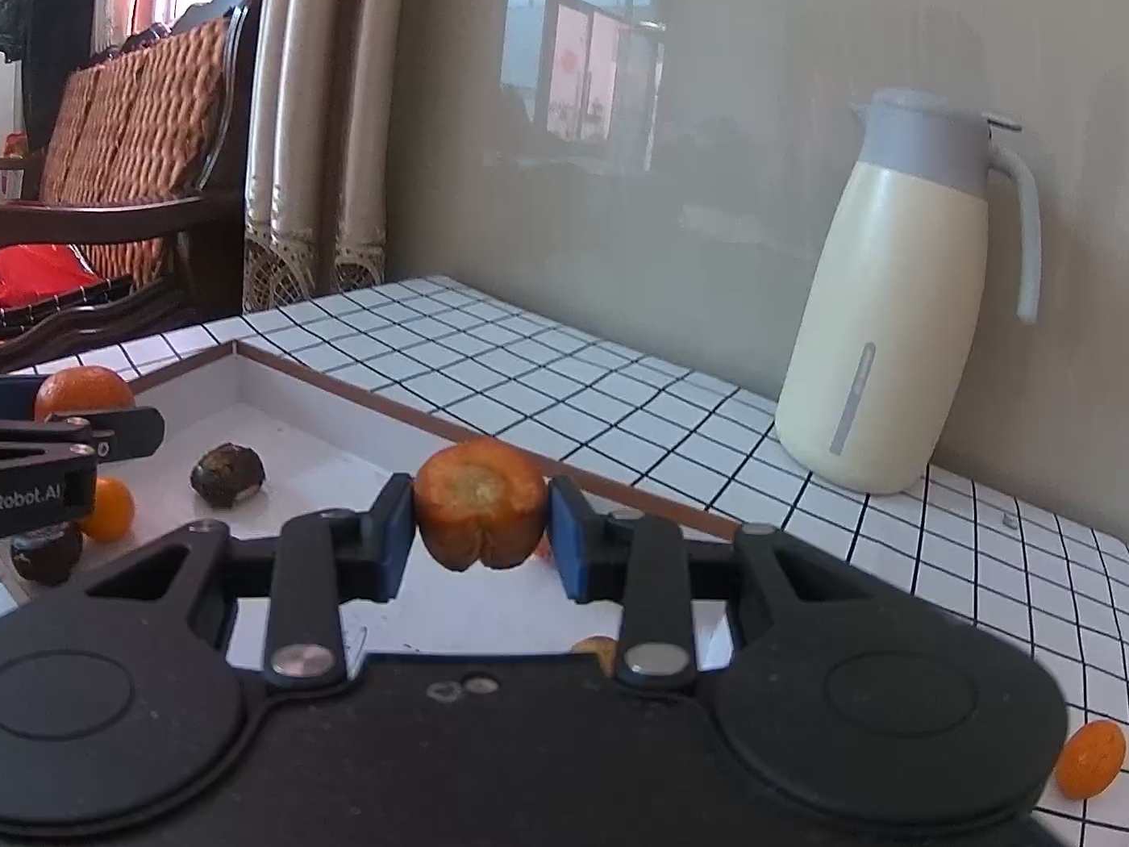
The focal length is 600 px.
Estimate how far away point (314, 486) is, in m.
0.319
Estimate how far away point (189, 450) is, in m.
0.328
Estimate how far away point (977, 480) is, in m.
0.380
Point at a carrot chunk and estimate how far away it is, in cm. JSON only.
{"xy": [481, 501], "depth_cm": 13.2}
